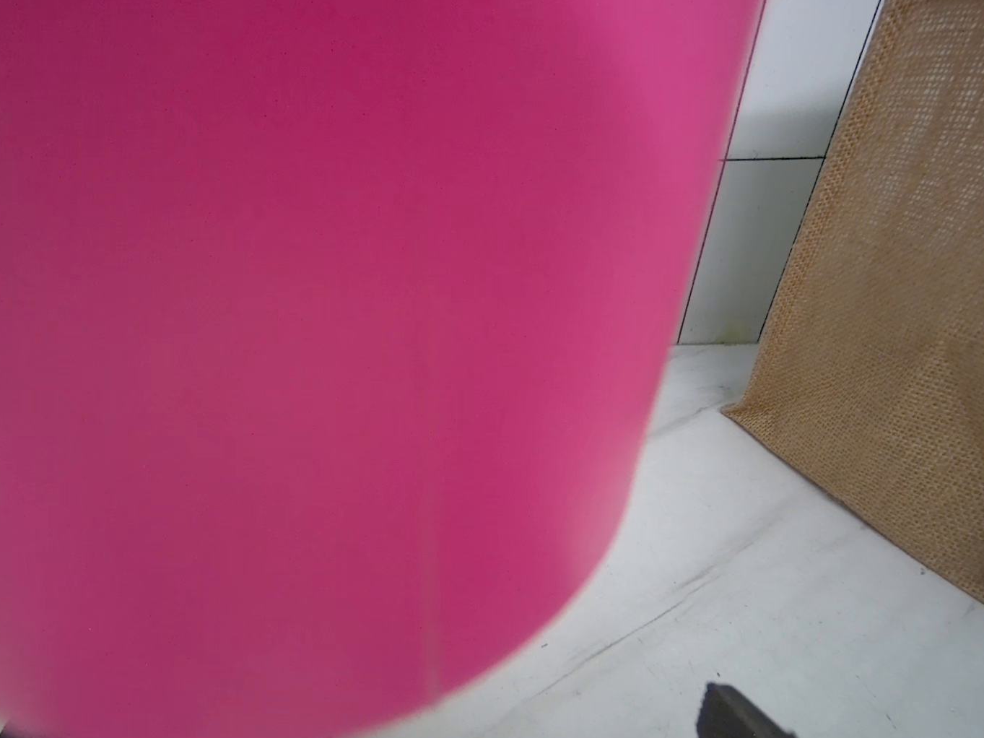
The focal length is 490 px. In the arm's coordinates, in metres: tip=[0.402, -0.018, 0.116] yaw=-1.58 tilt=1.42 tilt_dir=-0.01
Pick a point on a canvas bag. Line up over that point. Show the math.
Canvas bag: at (935, 389)
Spot straight below the gripper: below the picture
Error right in the picture ~ 0.224 m
Error up in the picture ~ 0.147 m
Picture right, in the arm's axes = (cos(yaw), sin(yaw)) = (cos(-1.58), sin(-1.58)) = (-0.009, -1.000)
Picture up, in the arm's axes = (-sin(yaw), cos(yaw)) = (1.000, -0.009)
Move = error right * picture right + error up * picture up = 0.224 * (-0.009, -1.000) + 0.147 * (1.000, -0.009) = (0.145, -0.225) m
Target = tip + move = (0.402, -0.018) + (0.145, -0.225) = (0.547, -0.243) m
Length of the move = sqrt(0.145**2 + (-0.225)**2) = 0.268 m
Lined up before the move (within 0.02 m)? 0.268 >= 0.02, so no
